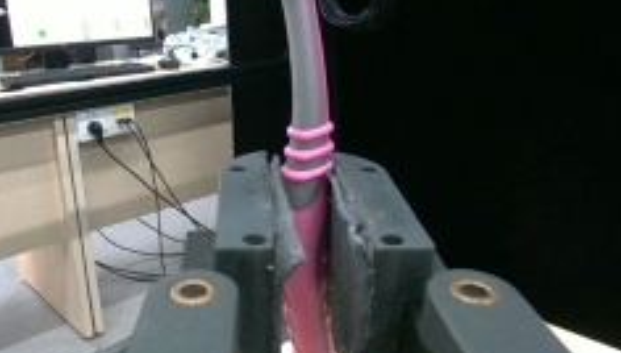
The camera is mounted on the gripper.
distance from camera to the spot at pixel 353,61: 1.38 meters.
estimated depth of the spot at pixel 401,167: 1.37 meters.
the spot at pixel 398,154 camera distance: 1.37 meters.
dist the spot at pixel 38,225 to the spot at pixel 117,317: 0.43 meters.
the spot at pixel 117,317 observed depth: 1.79 meters.
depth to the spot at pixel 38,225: 1.53 meters.
